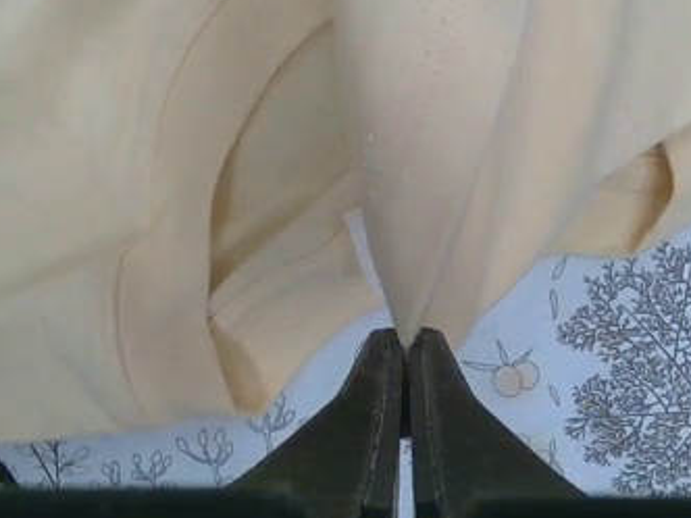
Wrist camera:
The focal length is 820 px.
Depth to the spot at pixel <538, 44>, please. about 20.5 cm
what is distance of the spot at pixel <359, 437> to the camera about 9.3 cm
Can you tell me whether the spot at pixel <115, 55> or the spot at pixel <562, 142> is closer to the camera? the spot at pixel <562, 142>
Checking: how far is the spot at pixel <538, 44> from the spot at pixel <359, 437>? about 14.3 cm
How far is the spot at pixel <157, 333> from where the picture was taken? about 24.1 cm
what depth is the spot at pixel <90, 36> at about 23.7 cm
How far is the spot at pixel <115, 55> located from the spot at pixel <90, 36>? about 0.8 cm
